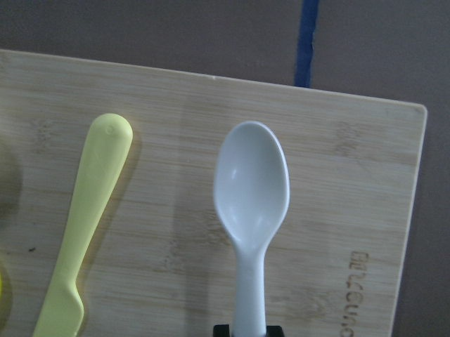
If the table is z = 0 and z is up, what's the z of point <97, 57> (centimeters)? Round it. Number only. 0
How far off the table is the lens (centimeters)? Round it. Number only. 19
